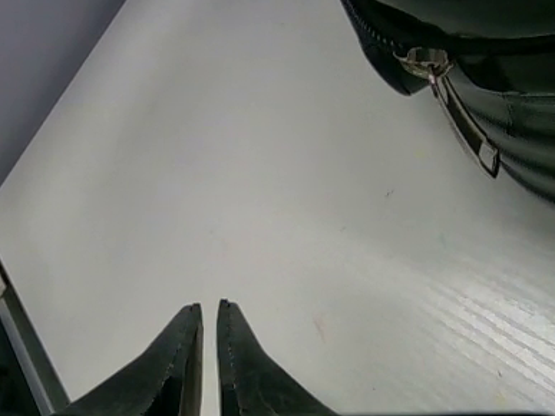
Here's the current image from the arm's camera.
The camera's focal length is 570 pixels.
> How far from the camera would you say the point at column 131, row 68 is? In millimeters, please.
The z-distance from the camera to the point at column 131, row 68 is 500 mm.
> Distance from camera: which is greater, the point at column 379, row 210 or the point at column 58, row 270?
Between the point at column 379, row 210 and the point at column 58, row 270, the greater distance from the camera belongs to the point at column 58, row 270.
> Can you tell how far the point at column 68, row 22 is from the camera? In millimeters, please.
The z-distance from the camera to the point at column 68, row 22 is 576 mm.
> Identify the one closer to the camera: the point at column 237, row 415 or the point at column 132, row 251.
Depth-wise, of the point at column 237, row 415 and the point at column 132, row 251, the nearer is the point at column 237, row 415.
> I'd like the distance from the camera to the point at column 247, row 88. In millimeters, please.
In this image, the depth of the point at column 247, row 88 is roughly 362 mm.
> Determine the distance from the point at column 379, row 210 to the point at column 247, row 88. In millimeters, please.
From the point at column 379, row 210 to the point at column 247, row 88 it is 151 mm.
